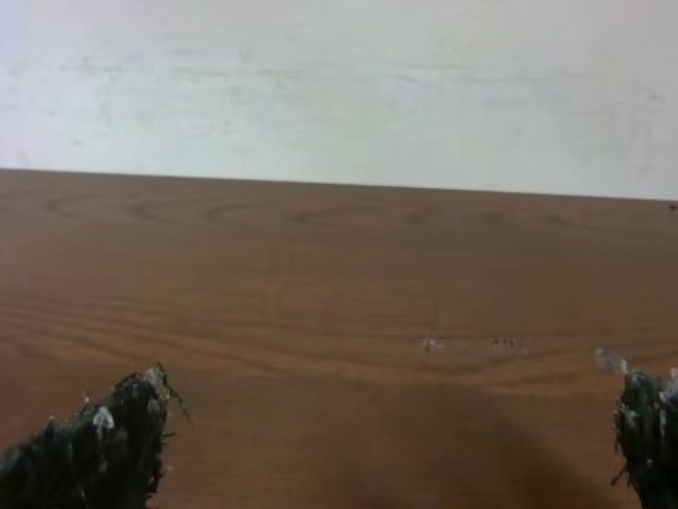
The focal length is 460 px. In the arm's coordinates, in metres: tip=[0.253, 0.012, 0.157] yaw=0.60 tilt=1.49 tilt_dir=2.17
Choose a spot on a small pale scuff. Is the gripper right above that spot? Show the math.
Small pale scuff: at (434, 344)
Going straight down, the gripper lands: below the picture
Offset right in the picture ≈ 0.041 m
Offset up in the picture ≈ 0.213 m
Picture right, in the arm's axes = (cos(yaw), sin(yaw)) = (cos(0.60), sin(0.60)) = (0.825, 0.565)
Picture up, in the arm's axes = (-sin(yaw), cos(yaw)) = (-0.565, 0.825)
Move = offset right * picture right + offset up * picture up = 0.041 * (0.825, 0.565) + 0.213 * (-0.565, 0.825) = (-0.087, 0.199) m
Target = tip + move = (0.253, 0.012) + (-0.087, 0.199) = (0.166, 0.211) m
Length of the move = sqrt((-0.087)^2 + 0.199^2) = 0.217 m
Lined up (within 0.02 m)? 0.217 >= 0.02, so no
